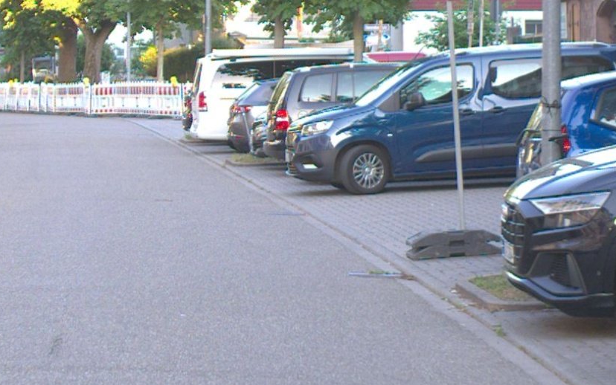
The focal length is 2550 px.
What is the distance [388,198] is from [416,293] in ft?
38.7

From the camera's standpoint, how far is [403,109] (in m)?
32.5

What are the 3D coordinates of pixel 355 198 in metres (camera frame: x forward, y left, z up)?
(30.89, -0.57, -0.07)

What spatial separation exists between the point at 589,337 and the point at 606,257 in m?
0.55

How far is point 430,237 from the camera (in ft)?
80.2

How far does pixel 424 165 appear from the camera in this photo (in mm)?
32563

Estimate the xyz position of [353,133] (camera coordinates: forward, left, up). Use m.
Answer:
(32.44, -0.58, 0.75)

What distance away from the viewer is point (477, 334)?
1560 cm

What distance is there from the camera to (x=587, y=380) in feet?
44.1

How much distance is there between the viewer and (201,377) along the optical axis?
1302cm

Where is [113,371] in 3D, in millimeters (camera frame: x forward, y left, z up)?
(13233, 1010, -925)

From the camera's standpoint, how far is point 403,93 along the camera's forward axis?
107 ft

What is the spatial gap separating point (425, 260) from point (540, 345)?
259 inches

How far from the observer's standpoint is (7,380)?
12.9 metres

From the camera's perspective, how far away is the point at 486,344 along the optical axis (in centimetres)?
1509
